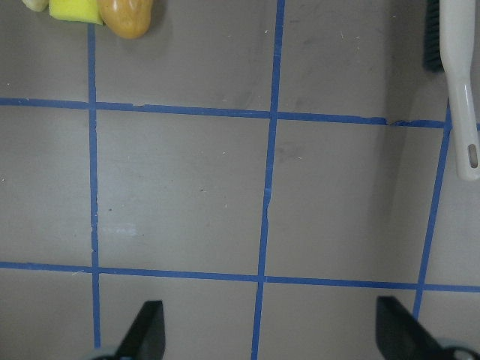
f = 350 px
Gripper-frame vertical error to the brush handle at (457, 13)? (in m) up: 0.222 m
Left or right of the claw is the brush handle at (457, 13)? right
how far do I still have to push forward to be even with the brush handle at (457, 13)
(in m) 0.255 m
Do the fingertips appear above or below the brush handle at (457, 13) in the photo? below
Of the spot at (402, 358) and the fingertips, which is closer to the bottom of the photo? the spot at (402, 358)
